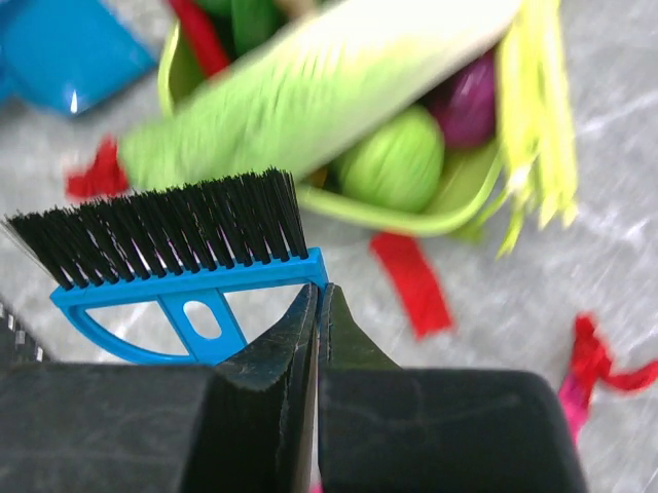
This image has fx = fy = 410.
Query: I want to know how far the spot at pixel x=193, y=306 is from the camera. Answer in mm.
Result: Maybe 375 mm.
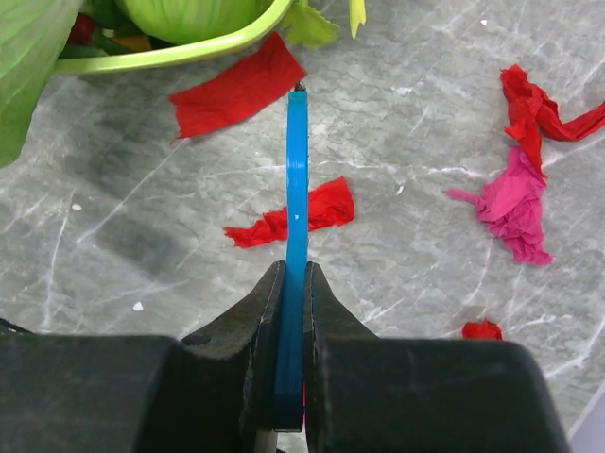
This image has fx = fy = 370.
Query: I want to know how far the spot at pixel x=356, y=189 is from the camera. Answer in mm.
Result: Maybe 327 mm.
